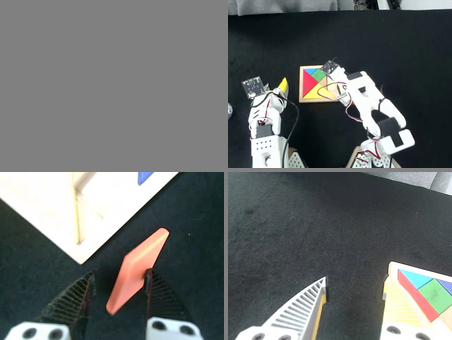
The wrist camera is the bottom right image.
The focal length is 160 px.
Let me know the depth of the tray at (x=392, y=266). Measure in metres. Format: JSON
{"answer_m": 0.217}
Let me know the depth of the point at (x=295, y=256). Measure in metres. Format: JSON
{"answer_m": 0.215}
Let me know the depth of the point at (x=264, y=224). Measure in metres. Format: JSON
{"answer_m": 0.240}
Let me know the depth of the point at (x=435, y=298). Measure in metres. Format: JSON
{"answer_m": 0.204}
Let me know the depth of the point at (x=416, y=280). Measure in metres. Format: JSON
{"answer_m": 0.209}
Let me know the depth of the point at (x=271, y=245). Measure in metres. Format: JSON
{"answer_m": 0.220}
